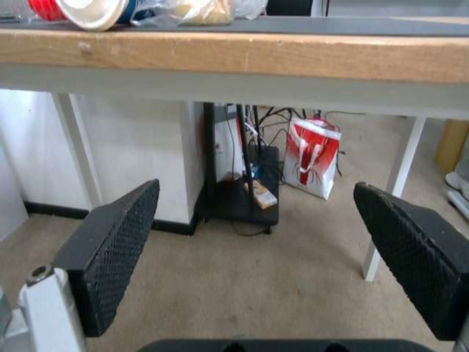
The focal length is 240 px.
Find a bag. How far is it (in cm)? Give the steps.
Pixel: (311, 150)
Edges: (285, 153), (336, 161)
Span in the image = sqrt((336 - 285)^2 + (161 - 153)^2) = 52 px
Physical span: about 28.3 cm
Distance from the camera = focal length * physical span / span in the image = 240 * 28.3 / 52 = 130.6 cm
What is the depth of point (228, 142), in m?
1.19
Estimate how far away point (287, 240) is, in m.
1.14
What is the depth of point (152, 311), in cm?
86.5
